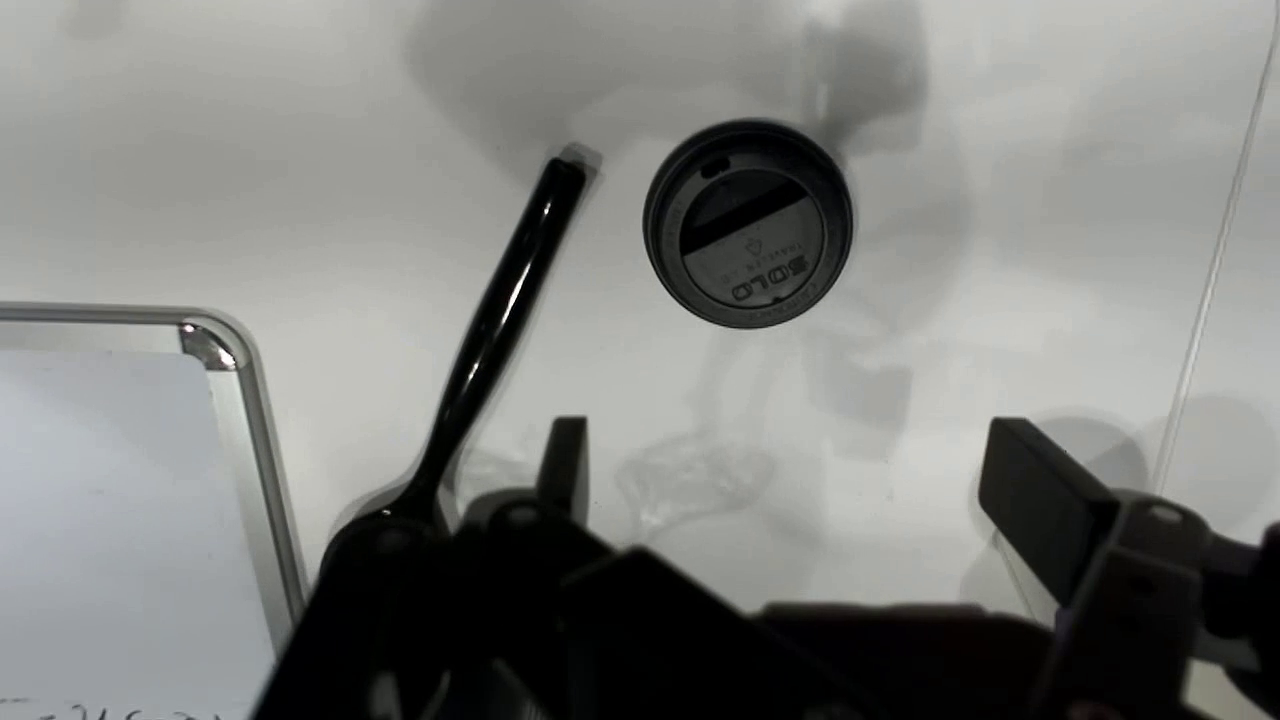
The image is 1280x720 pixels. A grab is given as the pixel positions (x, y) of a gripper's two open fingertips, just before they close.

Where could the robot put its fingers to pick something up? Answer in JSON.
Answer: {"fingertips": [[642, 272], [858, 166]]}

